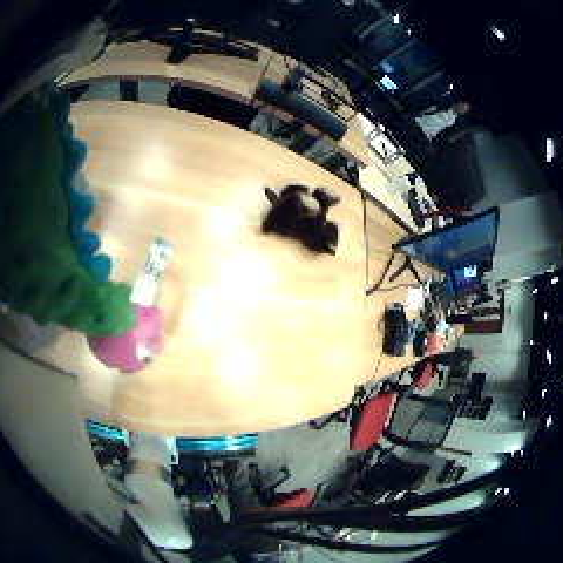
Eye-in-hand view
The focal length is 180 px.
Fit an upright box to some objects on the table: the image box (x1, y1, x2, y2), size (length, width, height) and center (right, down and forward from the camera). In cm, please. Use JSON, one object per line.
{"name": "dark brown plush toy", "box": [263, 185, 340, 253], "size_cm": [18.6, 7.6, 13.7], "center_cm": [4.7, -12.9, 35.1]}

